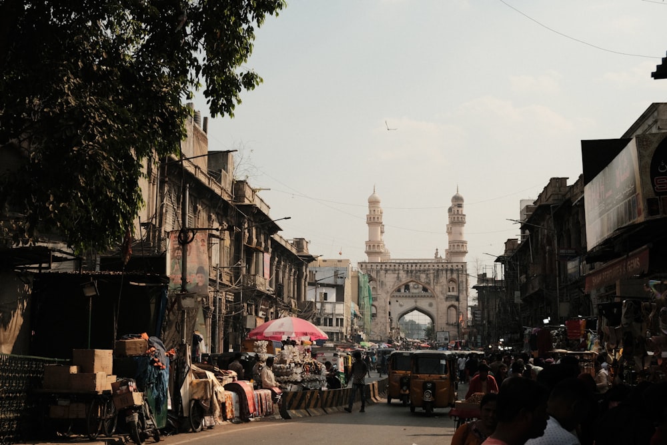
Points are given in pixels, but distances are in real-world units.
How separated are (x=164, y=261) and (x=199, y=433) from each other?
5.93m

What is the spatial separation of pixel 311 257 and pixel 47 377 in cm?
4809

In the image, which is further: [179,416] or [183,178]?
[183,178]

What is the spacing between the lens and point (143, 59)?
35.3ft

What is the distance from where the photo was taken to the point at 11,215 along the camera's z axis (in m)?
16.2

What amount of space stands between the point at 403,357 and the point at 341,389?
2253 mm

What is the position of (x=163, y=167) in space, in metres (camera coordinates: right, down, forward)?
(-6.03, -1.97, 27.78)

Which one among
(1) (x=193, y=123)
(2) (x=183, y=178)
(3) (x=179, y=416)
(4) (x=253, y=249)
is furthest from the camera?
(4) (x=253, y=249)

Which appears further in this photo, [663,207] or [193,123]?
[193,123]

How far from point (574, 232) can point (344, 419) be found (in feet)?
73.0

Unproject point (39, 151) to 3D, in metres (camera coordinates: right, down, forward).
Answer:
(-3.63, -0.87, 9.65)

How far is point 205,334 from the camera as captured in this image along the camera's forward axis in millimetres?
32250

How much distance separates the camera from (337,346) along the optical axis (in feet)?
194

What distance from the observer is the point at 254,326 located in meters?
39.1

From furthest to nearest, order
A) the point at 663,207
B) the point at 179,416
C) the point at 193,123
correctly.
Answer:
the point at 193,123
the point at 179,416
the point at 663,207

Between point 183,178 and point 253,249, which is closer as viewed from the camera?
point 183,178

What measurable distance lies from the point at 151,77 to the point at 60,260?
14.2 feet

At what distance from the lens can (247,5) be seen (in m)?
10.9

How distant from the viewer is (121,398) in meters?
11.2

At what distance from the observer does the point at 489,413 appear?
212 inches

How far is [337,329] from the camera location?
78.0 meters

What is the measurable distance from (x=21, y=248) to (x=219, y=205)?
74.0 ft

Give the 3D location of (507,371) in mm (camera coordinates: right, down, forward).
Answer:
(3381, 2896, 15156)
